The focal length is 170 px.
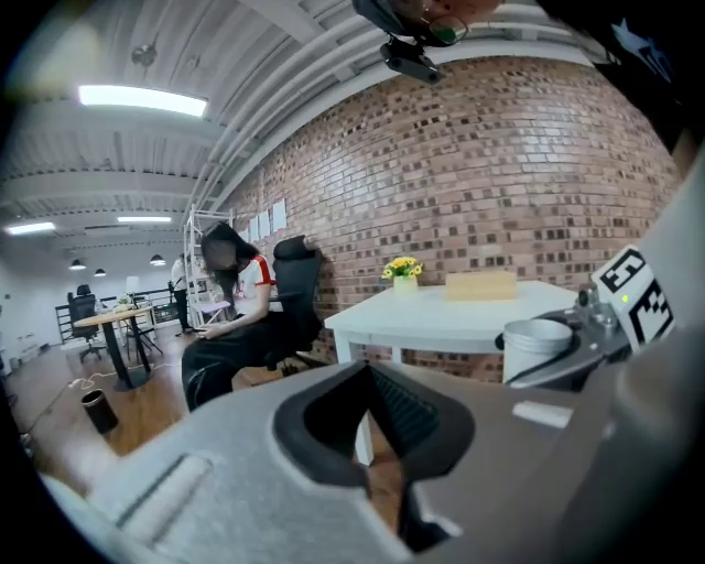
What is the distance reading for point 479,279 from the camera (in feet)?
1.421

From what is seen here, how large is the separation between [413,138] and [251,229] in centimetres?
181.5

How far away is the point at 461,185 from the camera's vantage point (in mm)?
708

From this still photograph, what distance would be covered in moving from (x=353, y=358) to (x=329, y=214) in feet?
3.191

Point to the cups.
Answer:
[537, 344]

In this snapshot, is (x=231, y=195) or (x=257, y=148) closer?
(x=257, y=148)

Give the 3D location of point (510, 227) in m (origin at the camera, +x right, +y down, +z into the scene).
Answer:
(0.732, -0.245, 0.619)

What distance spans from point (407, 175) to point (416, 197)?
5.88 inches

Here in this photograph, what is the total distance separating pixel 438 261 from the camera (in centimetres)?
81.7

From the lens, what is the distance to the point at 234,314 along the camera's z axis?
811mm

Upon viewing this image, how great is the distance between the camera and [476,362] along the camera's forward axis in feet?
2.419

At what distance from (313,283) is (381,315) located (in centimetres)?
72.5

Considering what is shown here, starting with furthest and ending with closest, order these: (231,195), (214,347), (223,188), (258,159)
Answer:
(223,188)
(231,195)
(258,159)
(214,347)

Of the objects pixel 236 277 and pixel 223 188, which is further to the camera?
pixel 223 188

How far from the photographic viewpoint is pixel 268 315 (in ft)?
2.591

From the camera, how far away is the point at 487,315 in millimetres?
319

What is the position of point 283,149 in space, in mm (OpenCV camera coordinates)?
(-751, -1277, 1313)

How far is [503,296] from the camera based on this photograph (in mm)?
396
